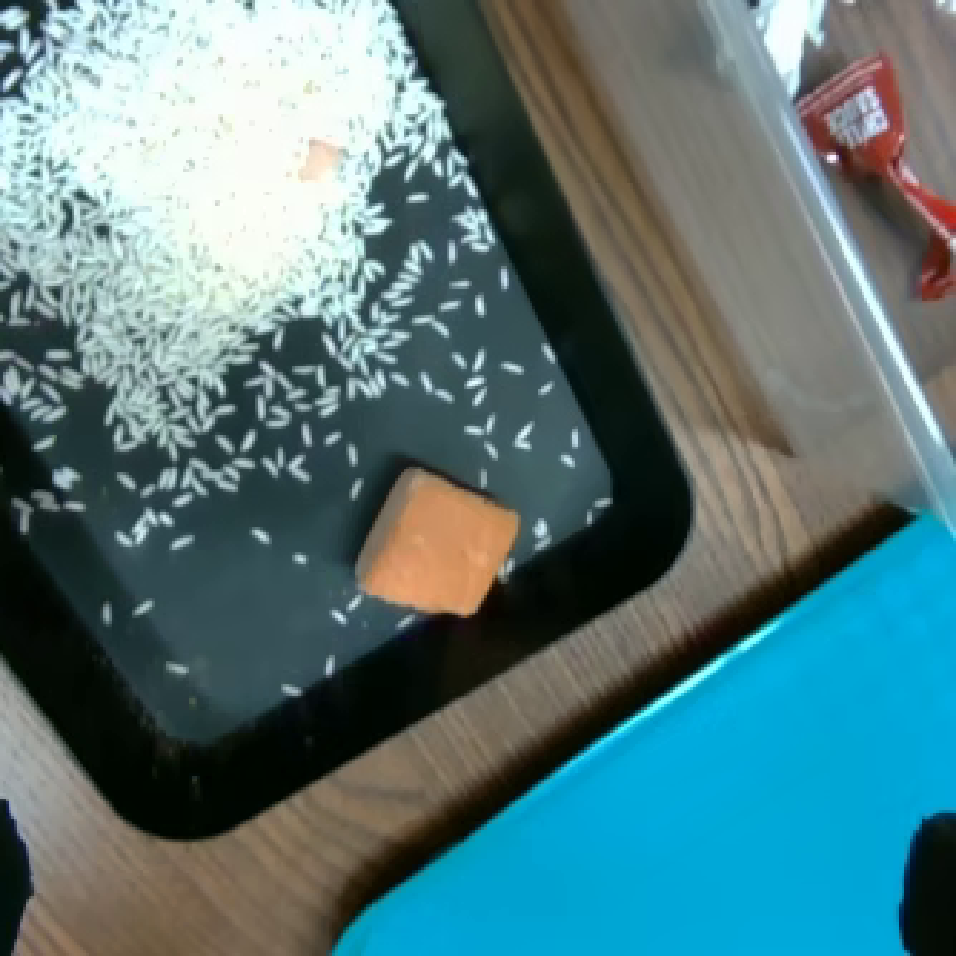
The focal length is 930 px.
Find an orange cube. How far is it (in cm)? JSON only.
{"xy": [442, 539], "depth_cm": 27.2}
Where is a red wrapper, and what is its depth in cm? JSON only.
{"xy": [854, 124], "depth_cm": 27.7}
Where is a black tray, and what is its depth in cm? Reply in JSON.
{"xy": [198, 731], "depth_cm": 29.3}
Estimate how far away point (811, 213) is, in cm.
19.8
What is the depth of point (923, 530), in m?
0.326
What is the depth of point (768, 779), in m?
0.343
